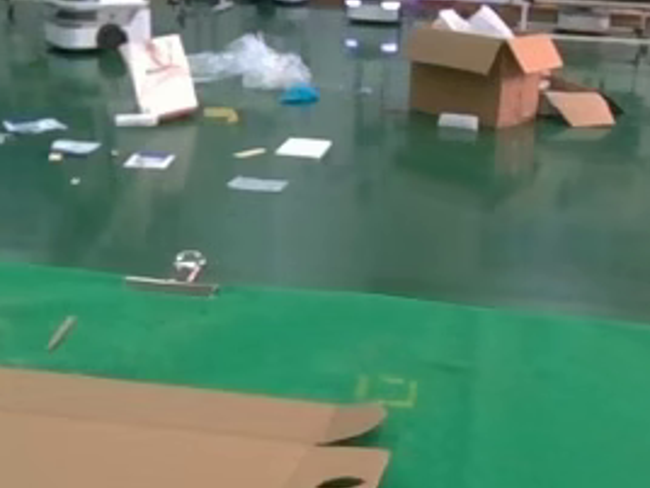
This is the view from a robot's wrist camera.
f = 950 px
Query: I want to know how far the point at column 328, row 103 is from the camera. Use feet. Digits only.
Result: 15.0
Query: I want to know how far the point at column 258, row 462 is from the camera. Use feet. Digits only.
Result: 1.7
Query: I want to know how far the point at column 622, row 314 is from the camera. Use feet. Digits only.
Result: 8.5
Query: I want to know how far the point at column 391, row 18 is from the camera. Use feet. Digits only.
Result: 20.6
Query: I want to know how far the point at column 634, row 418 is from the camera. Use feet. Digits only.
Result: 2.0
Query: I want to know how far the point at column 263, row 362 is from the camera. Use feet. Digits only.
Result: 2.2
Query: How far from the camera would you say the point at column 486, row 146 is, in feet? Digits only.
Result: 13.2
